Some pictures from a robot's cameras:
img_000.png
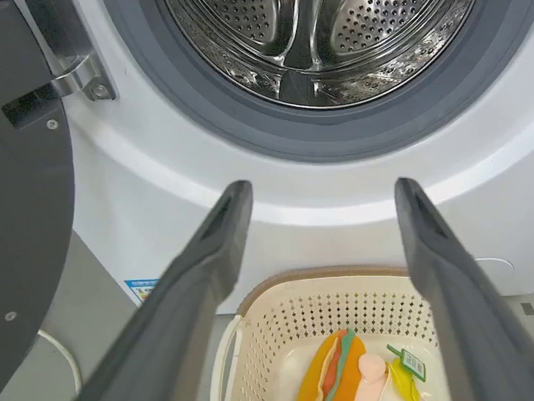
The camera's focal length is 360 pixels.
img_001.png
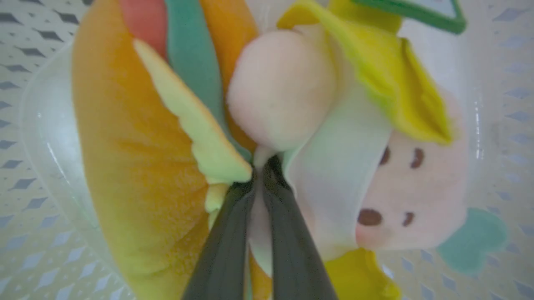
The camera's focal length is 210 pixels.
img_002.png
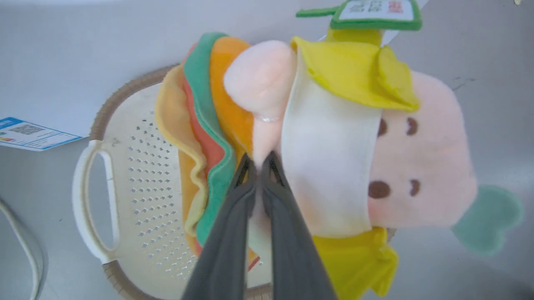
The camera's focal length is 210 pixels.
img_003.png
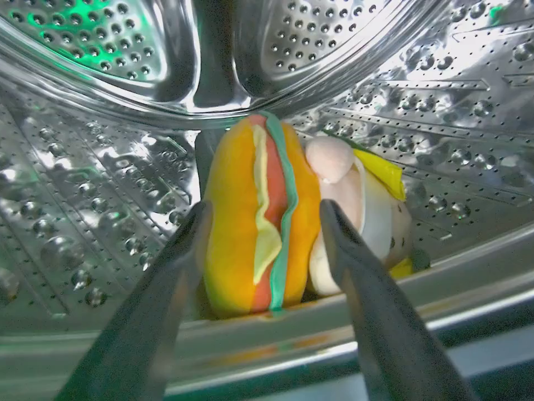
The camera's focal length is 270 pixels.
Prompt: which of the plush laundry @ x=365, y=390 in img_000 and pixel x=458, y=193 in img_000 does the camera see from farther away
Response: the plush laundry @ x=365, y=390 in img_000

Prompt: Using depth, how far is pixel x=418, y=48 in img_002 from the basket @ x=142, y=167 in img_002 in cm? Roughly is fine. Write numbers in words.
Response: fifty-six centimetres

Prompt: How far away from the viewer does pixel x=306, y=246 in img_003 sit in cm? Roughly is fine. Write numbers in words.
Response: thirteen centimetres

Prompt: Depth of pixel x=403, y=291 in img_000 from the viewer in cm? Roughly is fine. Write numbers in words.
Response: forty-six centimetres

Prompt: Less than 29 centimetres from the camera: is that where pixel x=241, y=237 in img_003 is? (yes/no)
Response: yes

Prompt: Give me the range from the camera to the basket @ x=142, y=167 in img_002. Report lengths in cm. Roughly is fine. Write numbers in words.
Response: twenty-five centimetres

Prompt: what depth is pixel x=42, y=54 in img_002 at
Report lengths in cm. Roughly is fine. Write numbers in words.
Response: seventeen centimetres

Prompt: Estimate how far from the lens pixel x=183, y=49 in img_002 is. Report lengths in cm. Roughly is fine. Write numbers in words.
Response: twenty-one centimetres

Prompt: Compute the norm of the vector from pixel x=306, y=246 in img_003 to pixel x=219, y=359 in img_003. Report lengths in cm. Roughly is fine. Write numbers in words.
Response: six centimetres

